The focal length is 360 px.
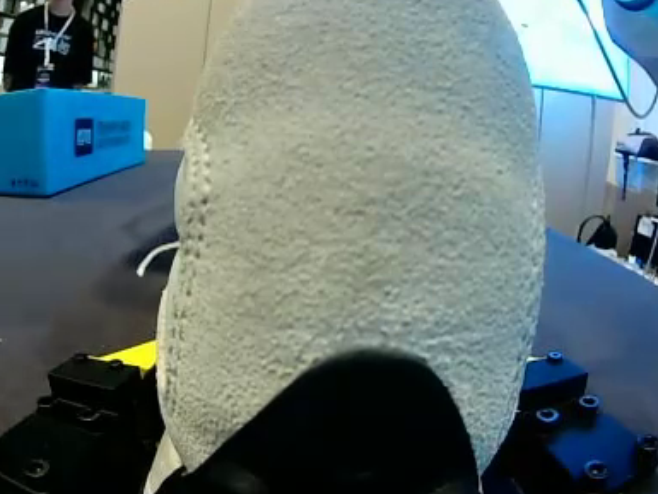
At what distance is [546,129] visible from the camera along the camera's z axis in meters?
2.06

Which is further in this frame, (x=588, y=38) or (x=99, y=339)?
(x=588, y=38)

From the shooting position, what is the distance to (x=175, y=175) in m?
0.57

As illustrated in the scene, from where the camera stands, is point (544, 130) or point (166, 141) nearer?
point (544, 130)

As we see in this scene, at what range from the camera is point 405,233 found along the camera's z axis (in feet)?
0.14

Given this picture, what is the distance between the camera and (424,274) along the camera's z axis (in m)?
0.04

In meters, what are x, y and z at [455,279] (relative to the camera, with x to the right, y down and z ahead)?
(0.017, 0.005, 0.046)

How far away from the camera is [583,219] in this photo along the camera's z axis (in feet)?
7.34

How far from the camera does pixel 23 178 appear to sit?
1.107 feet

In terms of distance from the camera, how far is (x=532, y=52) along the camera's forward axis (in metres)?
1.47

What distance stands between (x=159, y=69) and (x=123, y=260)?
252.8cm

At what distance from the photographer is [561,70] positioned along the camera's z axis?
1.41 m

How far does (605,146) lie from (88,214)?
122.27 inches

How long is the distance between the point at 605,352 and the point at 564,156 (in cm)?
257.5

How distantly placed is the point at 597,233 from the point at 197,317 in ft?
9.22

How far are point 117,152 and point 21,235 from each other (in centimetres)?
37.0

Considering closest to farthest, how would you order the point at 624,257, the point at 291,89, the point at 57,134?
the point at 291,89
the point at 57,134
the point at 624,257

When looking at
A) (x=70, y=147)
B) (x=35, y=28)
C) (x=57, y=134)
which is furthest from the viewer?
(x=35, y=28)

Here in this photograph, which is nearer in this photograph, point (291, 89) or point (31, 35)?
point (291, 89)

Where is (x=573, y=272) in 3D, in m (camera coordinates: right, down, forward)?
(0.212, 0.029, 0.263)

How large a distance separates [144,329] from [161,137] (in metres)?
2.56

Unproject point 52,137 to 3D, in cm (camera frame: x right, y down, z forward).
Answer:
(-35.5, -12.8, 34.7)

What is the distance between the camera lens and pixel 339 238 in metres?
0.04
